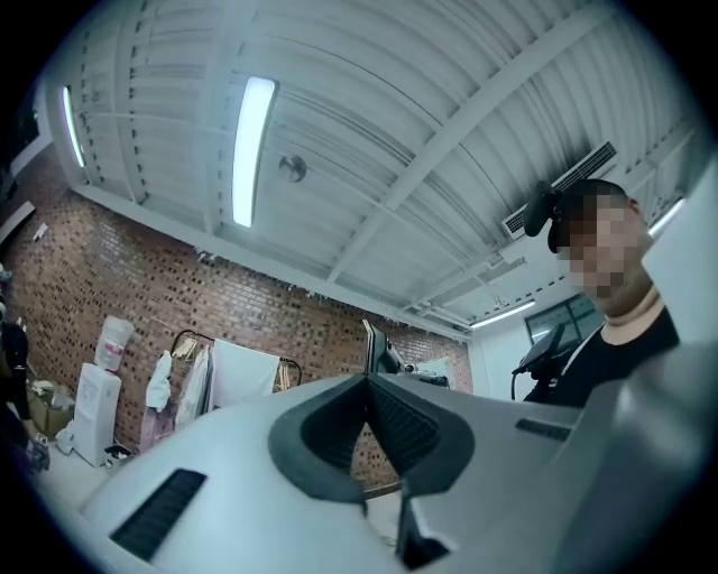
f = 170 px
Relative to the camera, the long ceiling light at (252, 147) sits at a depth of 0.78 m.
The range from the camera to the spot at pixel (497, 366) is 2.80 m.
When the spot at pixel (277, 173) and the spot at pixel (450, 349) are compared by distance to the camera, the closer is the spot at pixel (277, 173).
